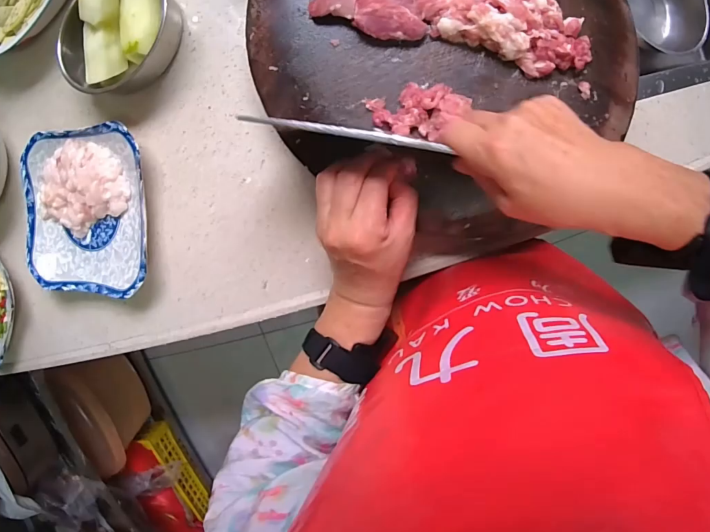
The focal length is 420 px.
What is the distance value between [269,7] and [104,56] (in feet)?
0.60

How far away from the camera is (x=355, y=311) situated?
0.35 metres

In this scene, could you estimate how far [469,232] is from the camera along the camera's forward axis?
14.12 inches

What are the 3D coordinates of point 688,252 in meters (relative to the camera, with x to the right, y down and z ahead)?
(0.195, 0.000, 0.191)

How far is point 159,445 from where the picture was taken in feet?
4.19

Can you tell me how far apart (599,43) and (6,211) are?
0.73m

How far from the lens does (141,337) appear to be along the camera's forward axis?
43.9 centimetres

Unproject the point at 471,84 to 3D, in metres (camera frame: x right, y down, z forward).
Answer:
(0.100, -0.153, 0.325)

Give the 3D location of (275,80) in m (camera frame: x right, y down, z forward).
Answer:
(-0.070, -0.158, 0.333)

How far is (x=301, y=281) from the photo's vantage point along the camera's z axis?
41.8cm

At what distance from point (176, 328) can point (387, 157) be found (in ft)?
0.96

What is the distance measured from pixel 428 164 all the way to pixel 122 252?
1.076ft

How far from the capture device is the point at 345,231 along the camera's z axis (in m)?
0.30

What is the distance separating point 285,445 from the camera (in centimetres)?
31.9

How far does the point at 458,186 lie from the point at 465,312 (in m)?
0.12

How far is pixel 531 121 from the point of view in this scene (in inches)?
8.43

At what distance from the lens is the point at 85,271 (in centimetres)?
41.4
